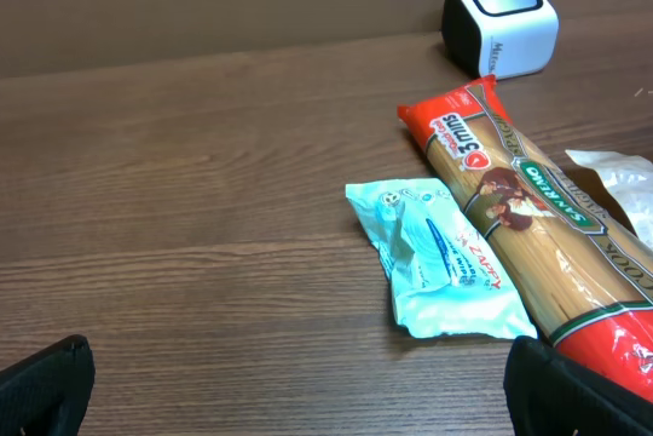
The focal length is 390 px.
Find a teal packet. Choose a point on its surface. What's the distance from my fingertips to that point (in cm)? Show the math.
Where the fingertips would meet: pixel (288, 358), depth ≈ 9.5 cm
Teal packet: pixel (455, 294), depth ≈ 23.4 cm
Ahead = object depth − fingertip depth = 23.4 − 9.5 = 13.9 cm
Right of the fingertips ≈ 9.9 cm
Down from the fingertips ≈ 1.1 cm
Straight-line distance = √(ahead² + right² + down²) = √(13.9² + 9.9² + 1.1²) = 17.1 cm
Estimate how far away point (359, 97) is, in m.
0.451
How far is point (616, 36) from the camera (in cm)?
49.5
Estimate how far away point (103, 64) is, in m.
0.632
